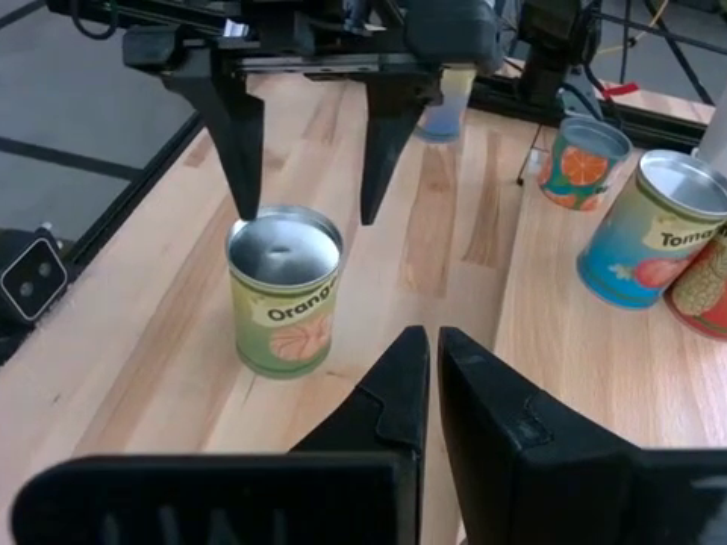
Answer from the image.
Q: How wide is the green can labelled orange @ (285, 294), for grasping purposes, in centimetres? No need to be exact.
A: 6cm or so.
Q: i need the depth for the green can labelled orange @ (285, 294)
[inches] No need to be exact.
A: It's 11in away.
